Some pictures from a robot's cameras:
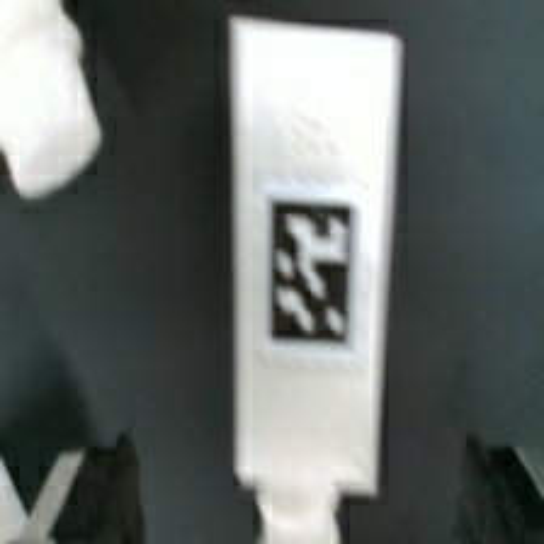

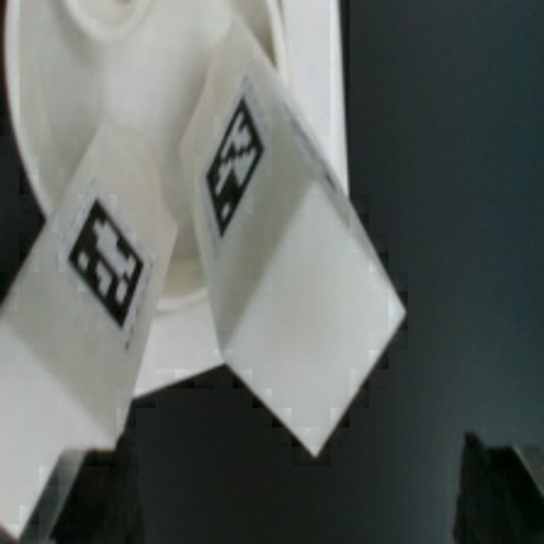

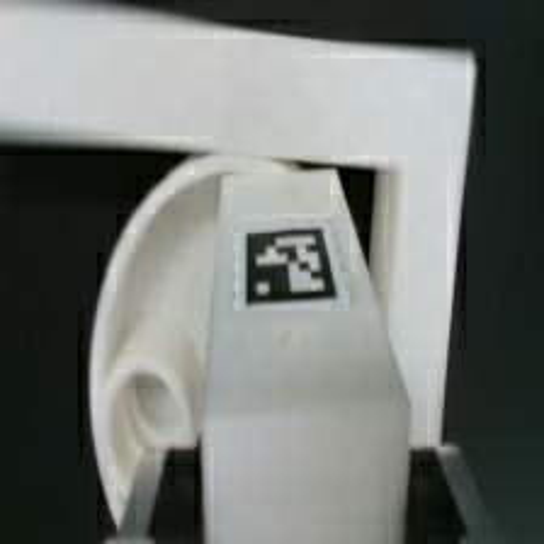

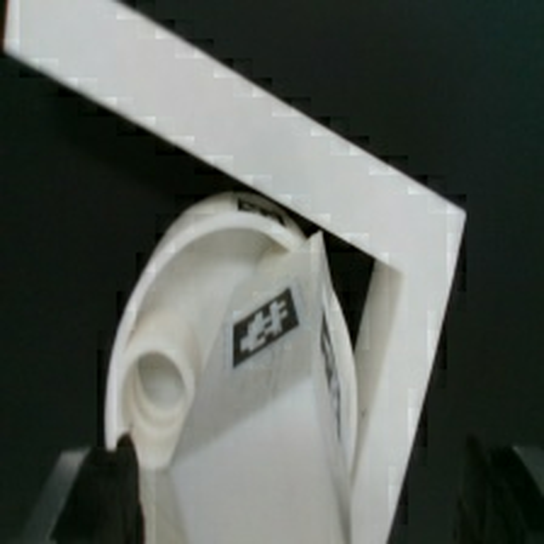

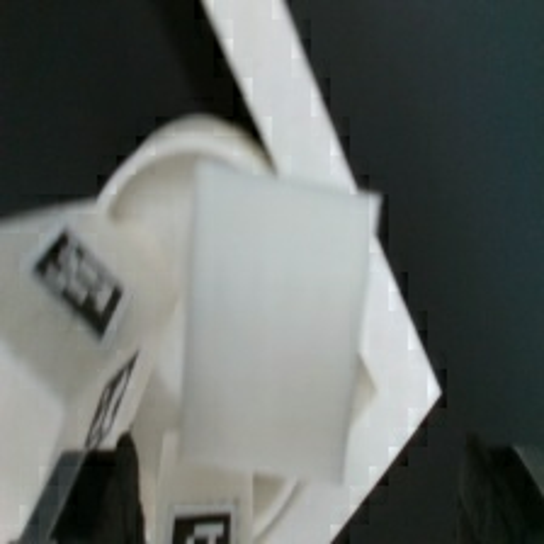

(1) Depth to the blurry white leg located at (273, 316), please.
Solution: approx. 3.1 inches
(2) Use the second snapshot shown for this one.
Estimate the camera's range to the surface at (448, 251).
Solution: approx. 8.4 inches
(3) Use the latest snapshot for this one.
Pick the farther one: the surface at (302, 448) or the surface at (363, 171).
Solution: the surface at (363, 171)
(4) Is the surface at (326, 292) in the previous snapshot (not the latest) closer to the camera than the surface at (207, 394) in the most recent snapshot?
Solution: no
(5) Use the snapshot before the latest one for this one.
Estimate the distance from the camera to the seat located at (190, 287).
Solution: approx. 6.5 inches
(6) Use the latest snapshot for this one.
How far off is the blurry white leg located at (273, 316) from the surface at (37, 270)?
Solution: approx. 2.7 inches
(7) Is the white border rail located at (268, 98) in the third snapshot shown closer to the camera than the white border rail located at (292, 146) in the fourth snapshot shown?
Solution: yes
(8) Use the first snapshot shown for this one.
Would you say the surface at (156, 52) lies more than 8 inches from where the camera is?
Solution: no
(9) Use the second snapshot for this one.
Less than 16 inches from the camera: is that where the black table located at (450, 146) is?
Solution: yes
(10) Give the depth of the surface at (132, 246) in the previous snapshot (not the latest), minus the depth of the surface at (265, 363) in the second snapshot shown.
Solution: 2.6 inches
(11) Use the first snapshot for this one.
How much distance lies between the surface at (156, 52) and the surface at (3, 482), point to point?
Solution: approx. 4.4 inches
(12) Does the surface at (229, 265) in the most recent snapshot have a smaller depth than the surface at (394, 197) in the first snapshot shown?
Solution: yes
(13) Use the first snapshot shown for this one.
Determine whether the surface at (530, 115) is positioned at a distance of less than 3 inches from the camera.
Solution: no
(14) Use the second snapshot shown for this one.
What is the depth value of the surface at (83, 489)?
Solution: approx. 2.8 inches
